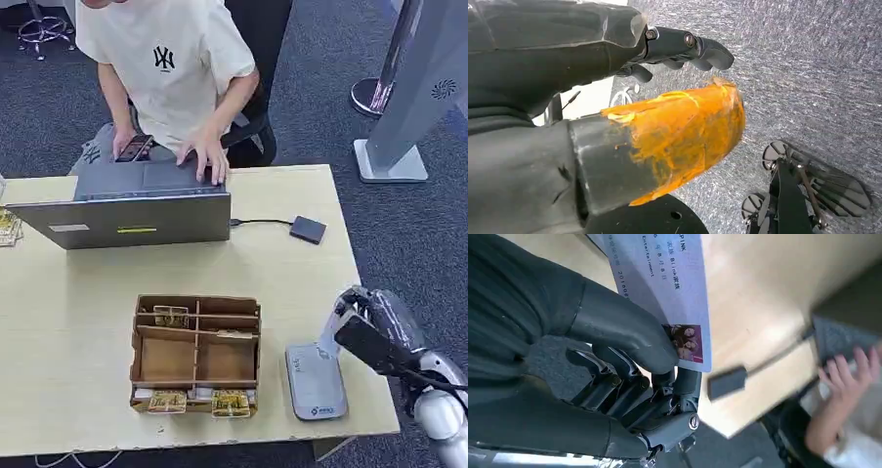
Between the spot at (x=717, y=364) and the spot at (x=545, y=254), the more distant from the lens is the spot at (x=717, y=364).
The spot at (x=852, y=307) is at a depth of 37 cm.
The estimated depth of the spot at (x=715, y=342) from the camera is 37 cm.
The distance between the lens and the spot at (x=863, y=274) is 40 cm.
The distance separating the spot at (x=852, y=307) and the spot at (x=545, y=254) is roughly 47 cm.
